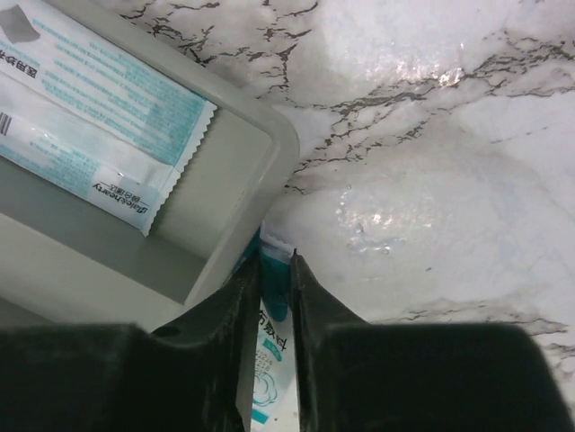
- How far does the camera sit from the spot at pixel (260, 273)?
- 13.8 centimetres
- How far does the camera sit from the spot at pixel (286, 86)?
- 13.0 centimetres
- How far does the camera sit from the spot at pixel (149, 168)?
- 13.9 centimetres
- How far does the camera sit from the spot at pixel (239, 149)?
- 13.6 centimetres
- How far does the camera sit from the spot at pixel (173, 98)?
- 12.9 centimetres
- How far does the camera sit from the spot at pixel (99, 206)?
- 14.2 centimetres
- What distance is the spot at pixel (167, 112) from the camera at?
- 13.1 centimetres
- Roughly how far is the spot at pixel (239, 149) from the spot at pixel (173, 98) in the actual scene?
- 3.0 centimetres
